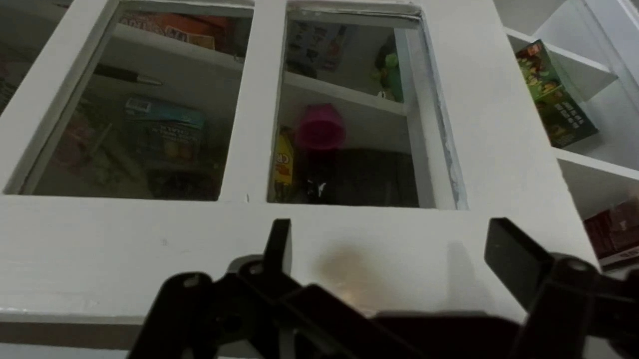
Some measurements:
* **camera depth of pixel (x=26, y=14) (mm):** 362
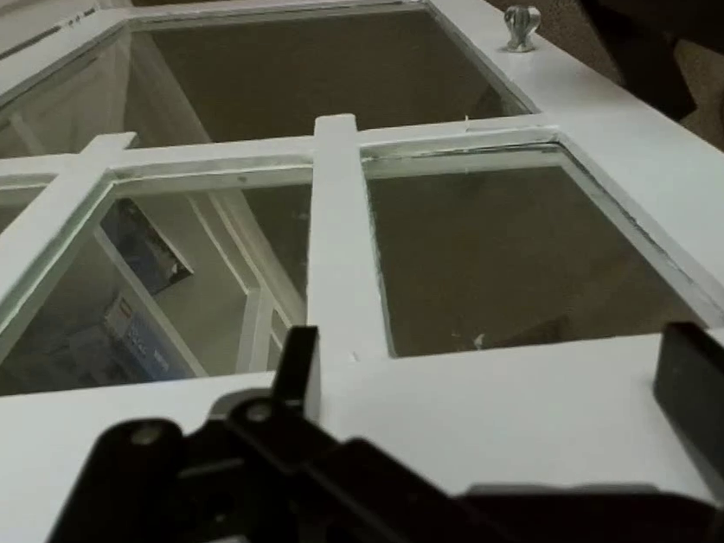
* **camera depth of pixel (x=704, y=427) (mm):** 138
